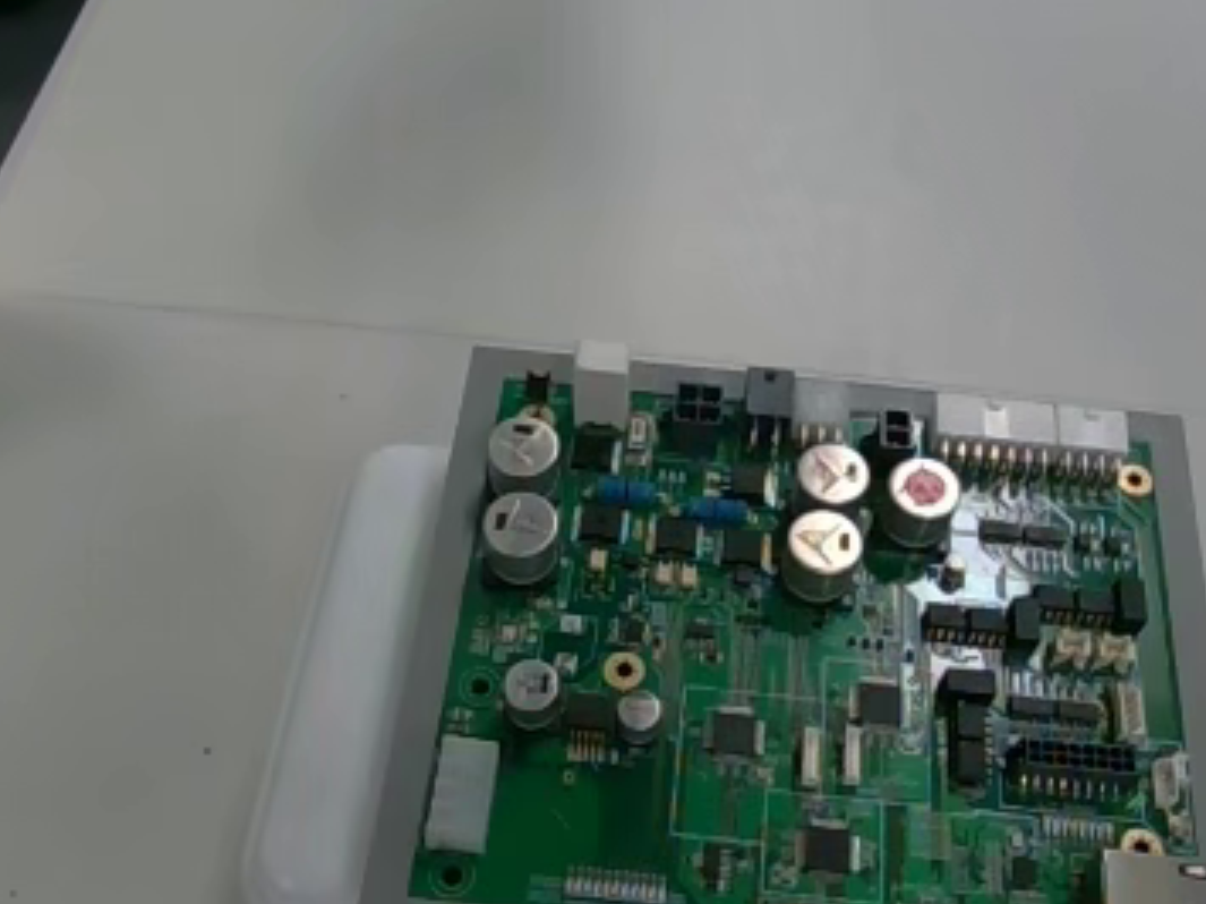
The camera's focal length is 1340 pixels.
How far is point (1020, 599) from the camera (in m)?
0.324
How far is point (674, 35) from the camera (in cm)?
66.1
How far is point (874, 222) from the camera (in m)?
0.594
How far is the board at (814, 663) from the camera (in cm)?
31.7
